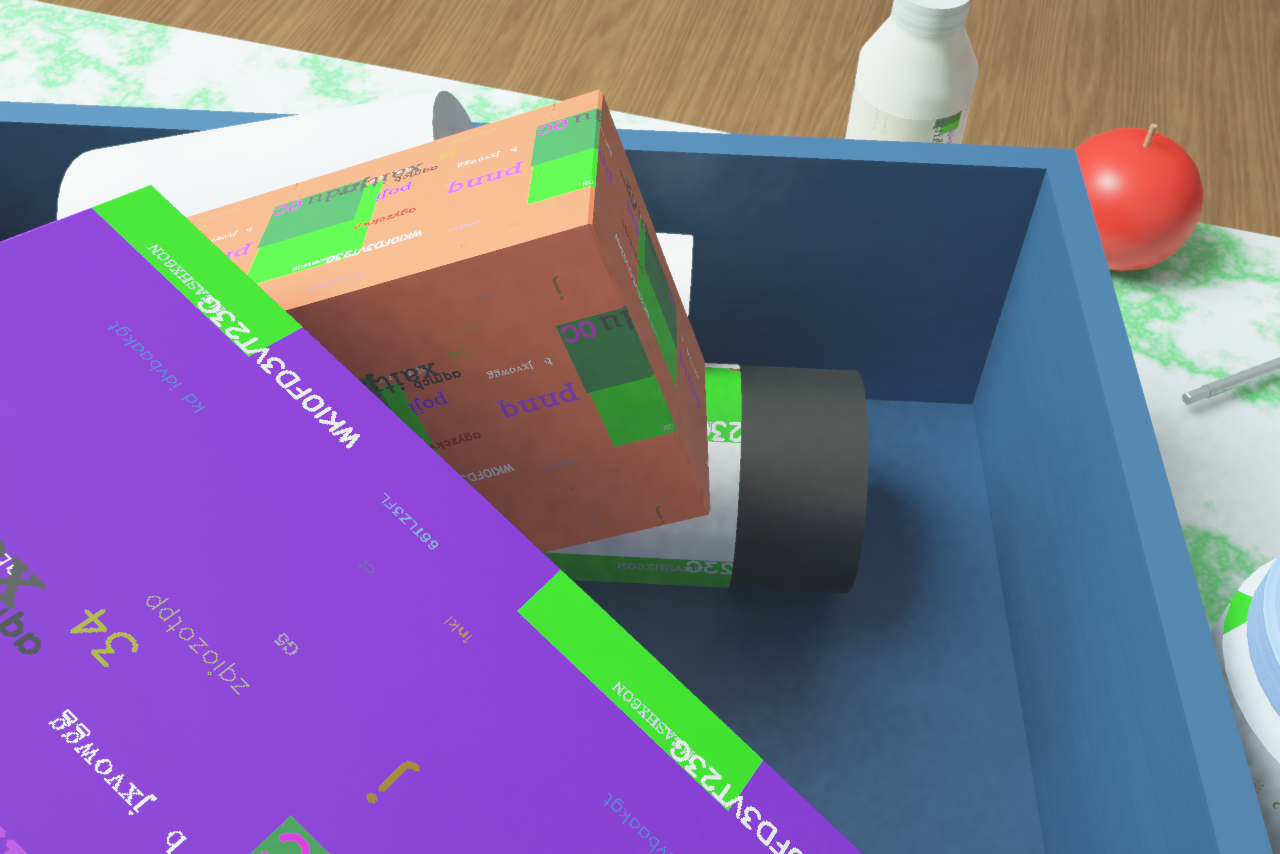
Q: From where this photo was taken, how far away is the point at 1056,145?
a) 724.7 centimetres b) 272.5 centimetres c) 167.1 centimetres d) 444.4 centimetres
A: c
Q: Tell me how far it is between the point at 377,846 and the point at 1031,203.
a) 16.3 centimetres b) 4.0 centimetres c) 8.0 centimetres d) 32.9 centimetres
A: d
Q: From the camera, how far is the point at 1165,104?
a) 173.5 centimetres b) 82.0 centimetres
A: a
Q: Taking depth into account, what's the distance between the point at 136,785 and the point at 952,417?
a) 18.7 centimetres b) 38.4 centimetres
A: b
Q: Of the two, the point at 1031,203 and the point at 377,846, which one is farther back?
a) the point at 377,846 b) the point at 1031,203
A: b
